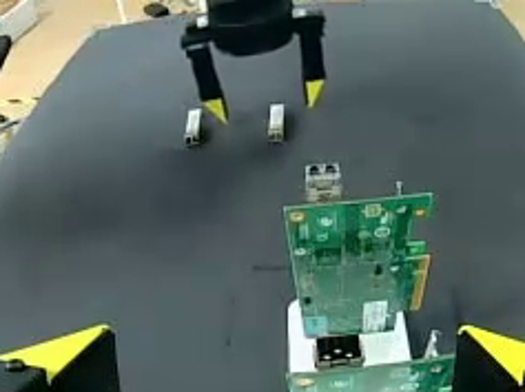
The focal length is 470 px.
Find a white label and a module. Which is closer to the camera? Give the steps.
White label: pixel (373, 313), depth ≈ 25.6 cm
Module: pixel (359, 264), depth ≈ 22.4 cm
Depths: 22.4 < 25.6
Closer to the camera: module
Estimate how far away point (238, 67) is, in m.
0.576
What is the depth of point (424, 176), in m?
0.408
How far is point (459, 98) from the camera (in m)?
0.486
